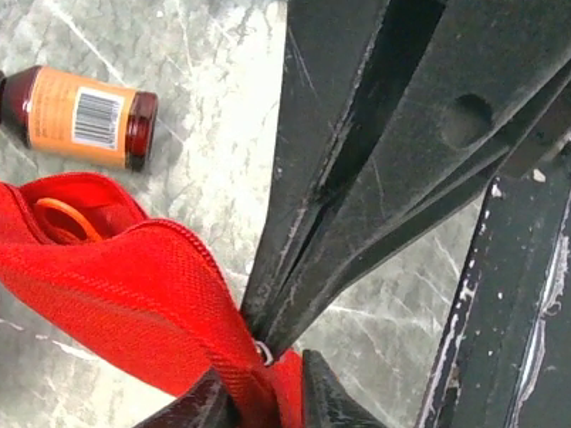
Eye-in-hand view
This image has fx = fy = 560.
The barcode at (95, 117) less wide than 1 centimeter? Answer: no
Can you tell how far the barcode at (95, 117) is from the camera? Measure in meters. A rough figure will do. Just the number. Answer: 0.28
